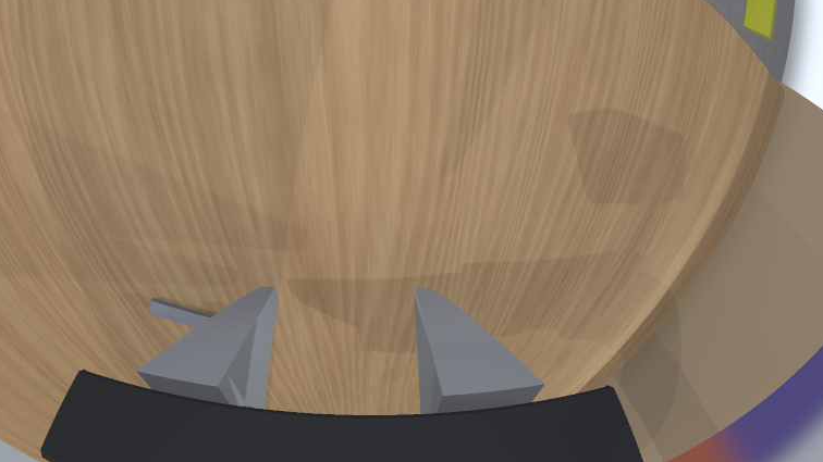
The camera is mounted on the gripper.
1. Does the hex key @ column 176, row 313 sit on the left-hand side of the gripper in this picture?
Yes
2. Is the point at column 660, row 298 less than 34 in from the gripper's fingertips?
Yes
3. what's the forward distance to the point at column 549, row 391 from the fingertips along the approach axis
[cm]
Looking down the gripper's axis, the fingertips are behind the point at column 549, row 391 by 11 cm.
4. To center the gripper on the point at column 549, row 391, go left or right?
With respect to the fingers, the point at column 549, row 391 is located on the right.
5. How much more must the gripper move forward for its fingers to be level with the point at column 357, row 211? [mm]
Along the tool axis, the point at column 357, row 211 sits beyond the tool tip by 12 mm.
